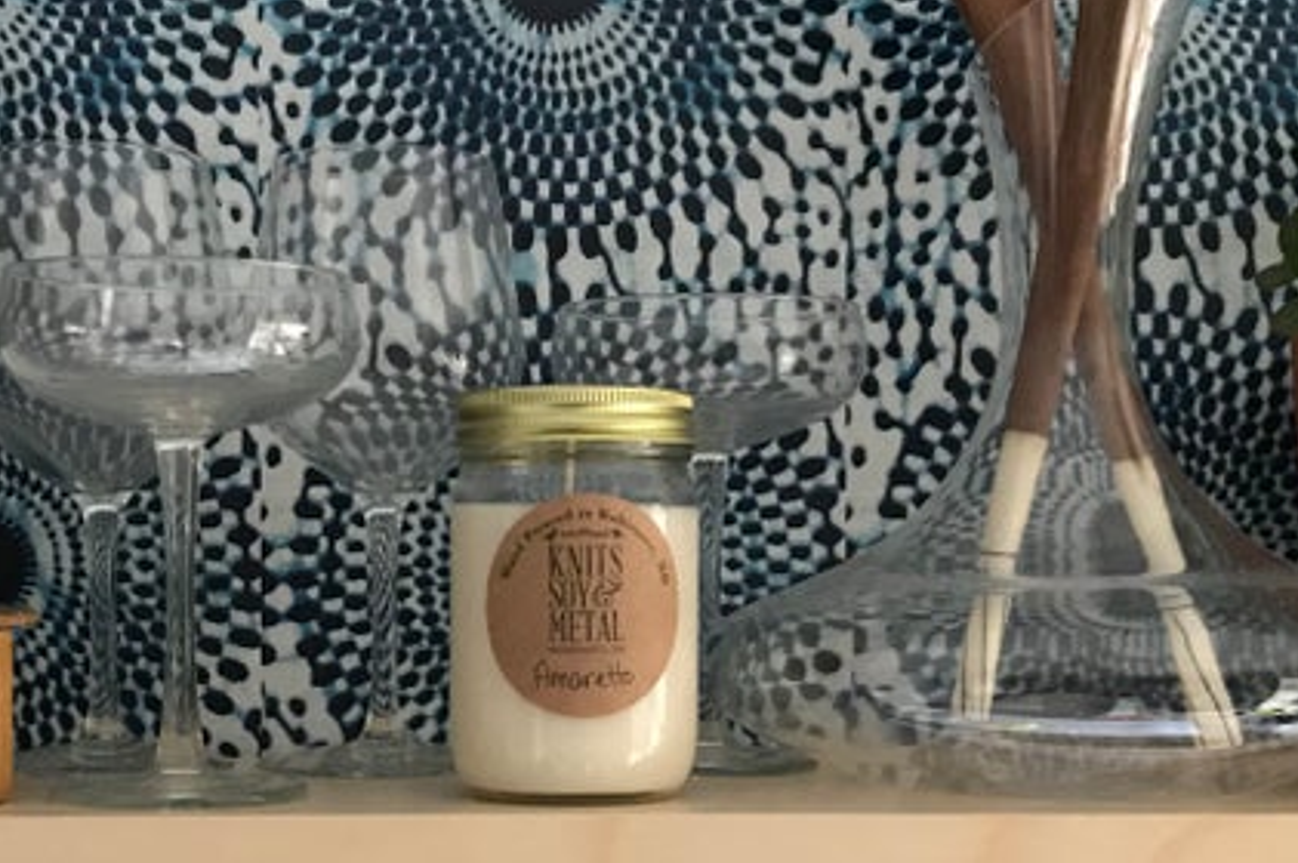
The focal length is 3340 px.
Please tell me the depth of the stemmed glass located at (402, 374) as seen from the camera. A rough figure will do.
That's 94cm.

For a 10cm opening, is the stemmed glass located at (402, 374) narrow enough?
Yes.

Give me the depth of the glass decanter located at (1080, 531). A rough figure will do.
Estimated at 94cm.

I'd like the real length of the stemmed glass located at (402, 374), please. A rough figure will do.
It's about 18cm long.

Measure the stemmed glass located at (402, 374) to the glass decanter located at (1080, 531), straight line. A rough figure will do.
I'd say 20cm.

